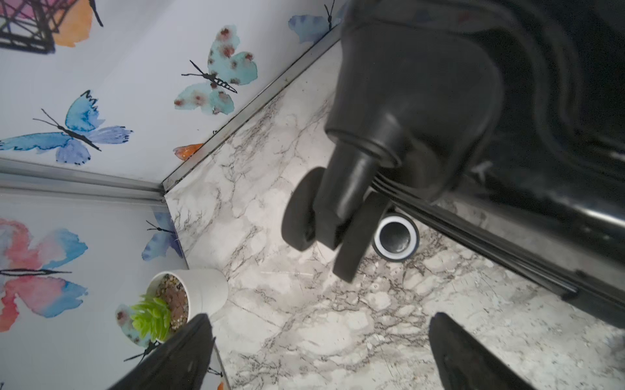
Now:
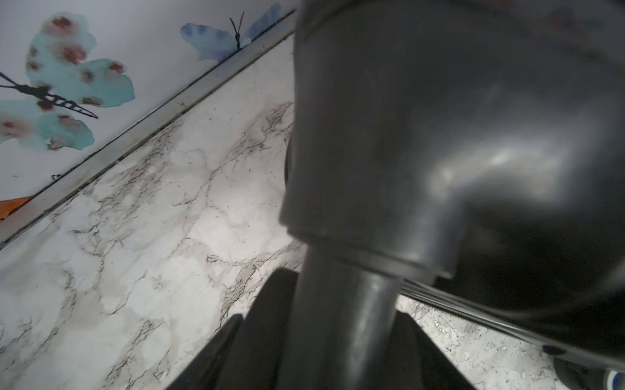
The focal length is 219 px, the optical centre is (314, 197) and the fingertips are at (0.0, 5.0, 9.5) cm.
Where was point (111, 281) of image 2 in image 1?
[237, 198]
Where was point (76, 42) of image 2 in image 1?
[230, 43]
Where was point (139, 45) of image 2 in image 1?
[262, 39]
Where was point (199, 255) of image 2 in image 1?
[286, 189]
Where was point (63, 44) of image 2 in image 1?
[224, 45]
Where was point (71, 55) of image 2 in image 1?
[227, 52]
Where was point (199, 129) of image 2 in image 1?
[294, 99]
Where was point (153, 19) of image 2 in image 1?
[271, 18]
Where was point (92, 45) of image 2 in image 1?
[237, 43]
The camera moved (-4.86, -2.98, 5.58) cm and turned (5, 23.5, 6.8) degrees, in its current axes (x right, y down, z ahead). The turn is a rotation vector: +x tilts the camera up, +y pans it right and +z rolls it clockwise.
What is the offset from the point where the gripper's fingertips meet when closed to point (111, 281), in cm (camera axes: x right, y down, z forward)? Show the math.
Same point in image 1: (237, 198)
Lens distortion: small, but non-square pixels can throw off triangulation
Depth by eye ≈ 23.8 cm
Right of the camera ≈ -22.2 cm
Down from the camera ≈ 8.5 cm
From the fingertips = (right, down, depth) - fingertips = (-22.2, 8.5, 23.8) - (0.0, 5.0, 9.5) = (-22.2, 3.5, 14.3) cm
Between the fingers? no
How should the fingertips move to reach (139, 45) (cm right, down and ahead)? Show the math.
Same point in image 1: (262, 39)
Lens distortion: small
Corrected for the turn = (262, 39) rotated by (-5, -23.5, -6.8) degrees = (135, 49)
Disparity in x = 135 - 139 = -4 px, too small to triangulate
Depth by eye ≈ 20.1 cm
Right of the camera ≈ -16.2 cm
Down from the camera ≈ -13.1 cm
From the fingertips = (right, down, depth) - fingertips = (-16.2, -13.1, 20.1) - (0.0, 5.0, 9.5) = (-16.2, -18.1, 10.6) cm
Between the fingers? no
